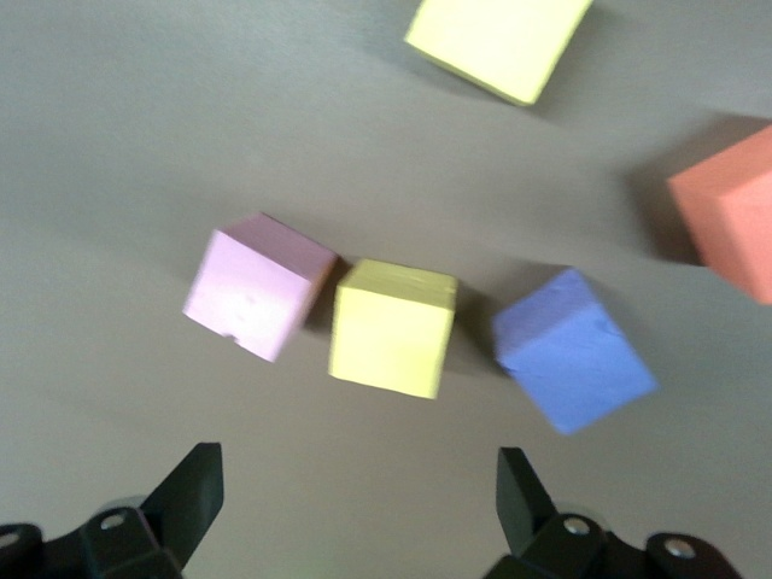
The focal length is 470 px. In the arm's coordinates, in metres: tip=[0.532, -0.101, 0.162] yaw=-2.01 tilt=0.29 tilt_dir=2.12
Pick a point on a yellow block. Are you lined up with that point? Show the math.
Yellow block: pixel (392, 325)
Spot straight below the gripper: (402, 342)
Gap right in the image ≈ -0.005 m
Gap up in the image ≈ 0.010 m
Image right, in the arm's axes = (cos(yaw), sin(yaw)) = (cos(-2.01), sin(-2.01)) = (-0.425, -0.905)
Image up, in the arm's axes = (-sin(yaw), cos(yaw)) = (0.905, -0.425)
Move = gap right × image right + gap up × image up = -0.005 × (-0.425, -0.905) + 0.010 × (0.905, -0.425) = (0.011, 0.000) m
Goal = tip + move = (0.532, -0.101) + (0.011, 0.000) = (0.543, -0.101) m
Length of the move = √(0.011² + 0.000²) = 0.011 m
Lined up (within 0.02 m)? 0.011 < 0.02, so yes
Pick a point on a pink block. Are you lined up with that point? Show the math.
Pink block: pixel (261, 276)
Spot straight below the gripper: (402, 342)
Gap right in the image ≈ -0.081 m
Gap up in the image ≈ 0.036 m
Image right, in the arm's axes = (cos(yaw), sin(yaw)) = (cos(-2.01), sin(-2.01)) = (-0.425, -0.905)
Image up, in the arm's axes = (-sin(yaw), cos(yaw)) = (0.905, -0.425)
Move = gap right × image right + gap up × image up = -0.081 × (-0.425, -0.905) + 0.036 × (0.905, -0.425) = (0.067, 0.058) m
Goal = tip + move = (0.532, -0.101) + (0.067, 0.058) = (0.599, -0.043) m
Length of the move = √(0.067² + 0.058²) = 0.089 m
Lined up (within 0.02 m)? 0.089 ≥ 0.02, so no
